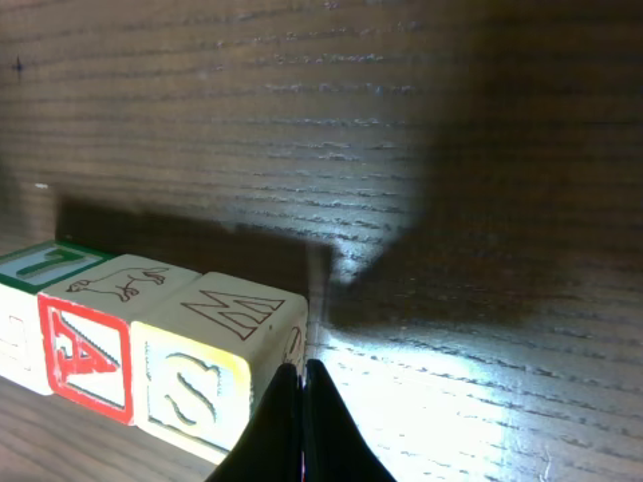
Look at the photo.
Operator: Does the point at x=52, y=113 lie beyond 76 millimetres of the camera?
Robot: yes
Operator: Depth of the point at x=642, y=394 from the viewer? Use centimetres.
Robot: 8.9 centimetres
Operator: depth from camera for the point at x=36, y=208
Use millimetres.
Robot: 134 millimetres
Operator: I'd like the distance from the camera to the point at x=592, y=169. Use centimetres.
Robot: 8.1 centimetres
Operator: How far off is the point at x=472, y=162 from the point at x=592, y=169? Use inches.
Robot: 0.8 inches
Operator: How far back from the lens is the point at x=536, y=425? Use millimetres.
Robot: 98 millimetres
